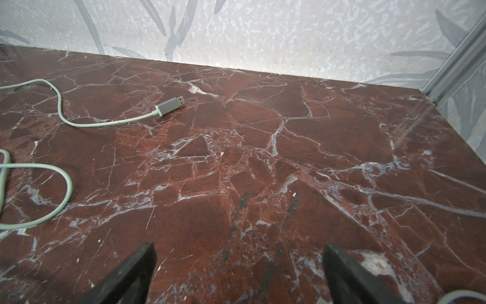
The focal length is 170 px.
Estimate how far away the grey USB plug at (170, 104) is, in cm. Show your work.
Physical span ≈ 4.7 cm
Opposite edges: (158, 111), (183, 98)
Apparent span = √((183 - 158)² + (111 - 98)²) = 28 px
Distance = focal length · physical span / apparent span = 170 · 4.7 / 28 = 28.5 cm
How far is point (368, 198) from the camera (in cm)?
19.2
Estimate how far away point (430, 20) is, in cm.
30.2
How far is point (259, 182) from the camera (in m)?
0.20
